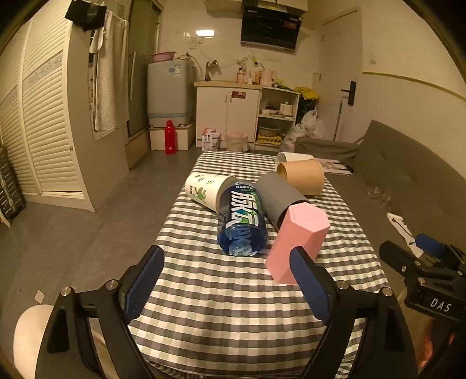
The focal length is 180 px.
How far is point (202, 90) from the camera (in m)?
1.721
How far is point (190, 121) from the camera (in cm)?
196.9
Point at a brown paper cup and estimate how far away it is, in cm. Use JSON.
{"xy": [305, 175], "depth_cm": 34.4}
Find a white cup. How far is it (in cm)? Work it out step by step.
Position in the image: (206, 188)
Endpoints: (199, 203), (214, 174)
Size in the image = sqrt((214 - 199)^2 + (203 - 174)^2) = 33 px
Actual size: about 5.6 cm
Depth = focal length * actual size / size in the image = 180 * 5.6 / 33 = 30.5 cm
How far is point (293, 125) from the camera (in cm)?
198.3
